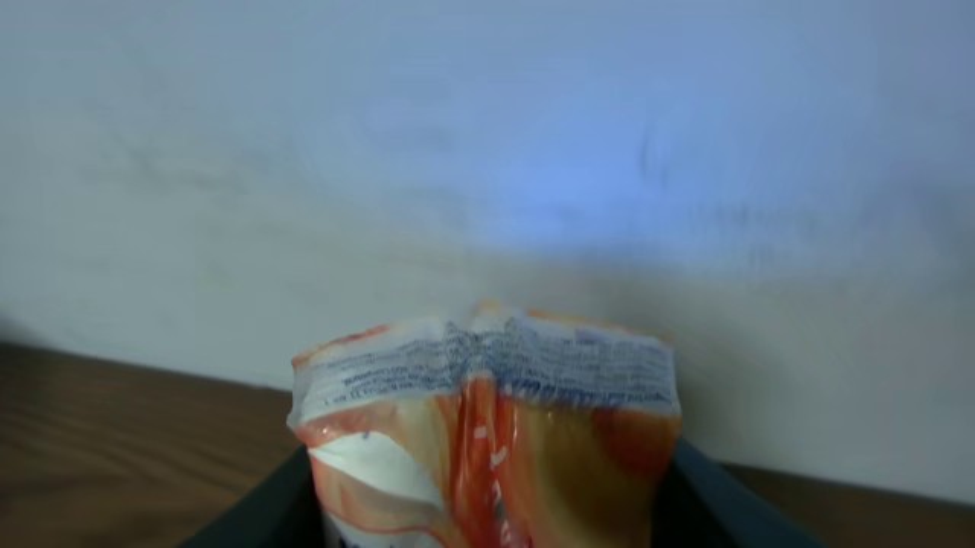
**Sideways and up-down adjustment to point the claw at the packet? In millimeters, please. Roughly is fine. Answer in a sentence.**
Adjust 1 millimetre right and 24 millimetres up.

